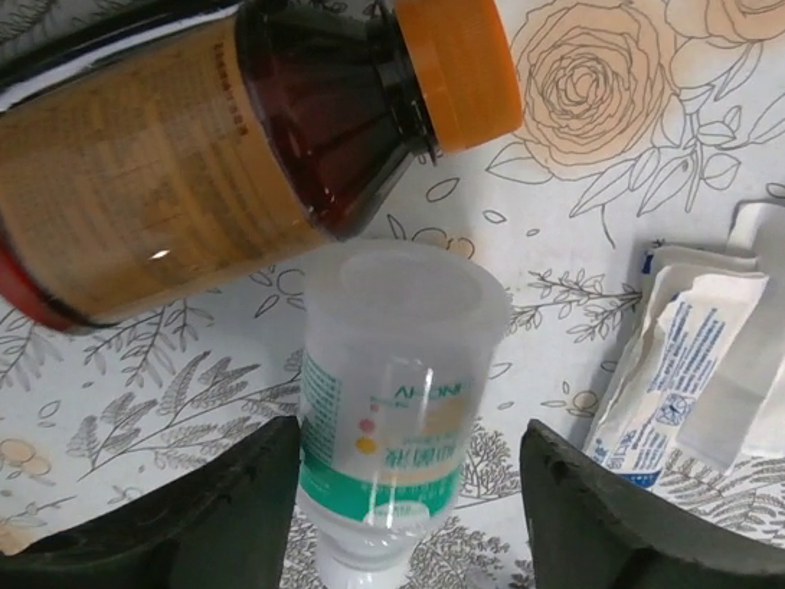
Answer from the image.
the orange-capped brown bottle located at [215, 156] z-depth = 99 mm.
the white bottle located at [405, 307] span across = 39 mm.
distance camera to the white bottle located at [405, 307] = 125 mm.
